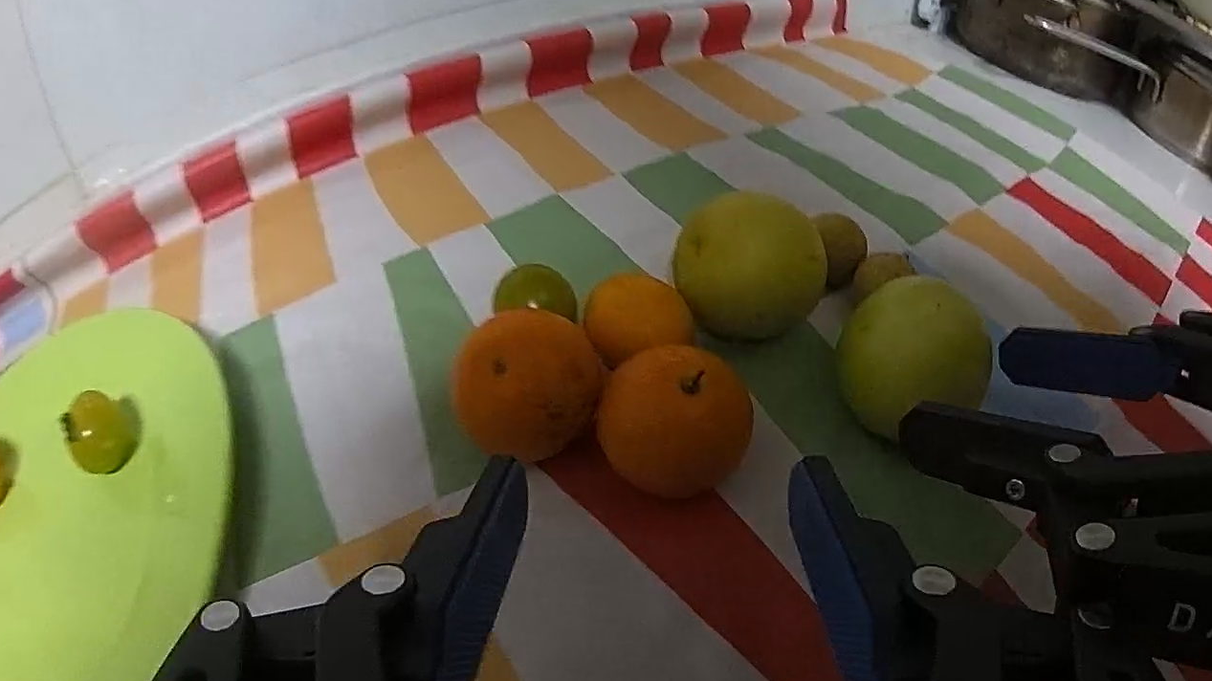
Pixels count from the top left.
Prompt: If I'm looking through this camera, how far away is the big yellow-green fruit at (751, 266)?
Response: 172 mm.

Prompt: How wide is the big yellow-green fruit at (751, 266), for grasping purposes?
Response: 48 mm.

